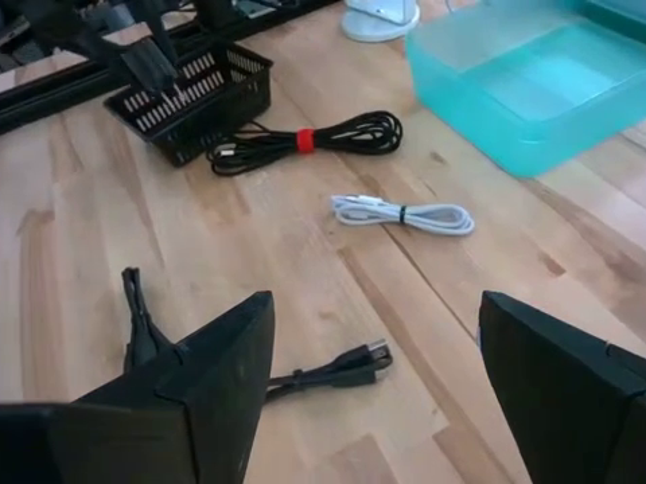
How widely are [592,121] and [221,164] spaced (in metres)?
0.330

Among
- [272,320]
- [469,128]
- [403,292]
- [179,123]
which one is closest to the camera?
[272,320]

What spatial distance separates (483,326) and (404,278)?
9.01 inches

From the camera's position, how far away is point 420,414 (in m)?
0.265

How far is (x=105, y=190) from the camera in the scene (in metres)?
0.464

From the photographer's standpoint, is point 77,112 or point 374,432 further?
point 77,112

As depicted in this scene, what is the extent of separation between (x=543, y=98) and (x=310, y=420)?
371 millimetres

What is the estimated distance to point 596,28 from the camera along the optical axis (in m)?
0.477

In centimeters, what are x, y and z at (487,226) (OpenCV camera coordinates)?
(13.1, -1.2, 34.2)

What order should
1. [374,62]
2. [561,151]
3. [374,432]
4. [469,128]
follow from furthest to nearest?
1. [374,62]
2. [469,128]
3. [561,151]
4. [374,432]

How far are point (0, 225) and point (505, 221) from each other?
48.7cm

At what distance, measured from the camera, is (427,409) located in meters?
0.266

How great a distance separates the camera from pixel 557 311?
0.288 metres

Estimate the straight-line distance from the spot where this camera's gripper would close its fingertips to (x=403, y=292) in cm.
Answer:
21.7

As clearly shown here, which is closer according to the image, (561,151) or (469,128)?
(561,151)

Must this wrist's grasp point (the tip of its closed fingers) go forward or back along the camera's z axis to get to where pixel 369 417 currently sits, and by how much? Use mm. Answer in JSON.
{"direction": "forward", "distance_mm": 162}

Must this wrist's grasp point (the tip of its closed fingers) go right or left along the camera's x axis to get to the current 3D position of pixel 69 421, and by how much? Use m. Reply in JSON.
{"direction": "left", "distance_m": 0.037}

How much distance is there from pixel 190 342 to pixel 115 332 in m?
0.307

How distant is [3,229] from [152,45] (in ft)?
0.856

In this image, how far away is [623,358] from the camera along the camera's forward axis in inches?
2.69

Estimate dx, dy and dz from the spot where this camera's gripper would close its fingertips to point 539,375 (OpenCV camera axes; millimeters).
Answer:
(24, 6, -31)

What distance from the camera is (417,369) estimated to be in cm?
28.3

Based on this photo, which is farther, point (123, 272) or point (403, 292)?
point (123, 272)

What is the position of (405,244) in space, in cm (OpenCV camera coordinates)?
(6.6, 0.2, 34.7)

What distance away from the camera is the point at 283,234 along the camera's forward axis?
0.378 m

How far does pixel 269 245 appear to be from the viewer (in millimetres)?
373

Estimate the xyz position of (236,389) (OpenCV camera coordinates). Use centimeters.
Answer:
(-1.5, 2.6, 7.8)
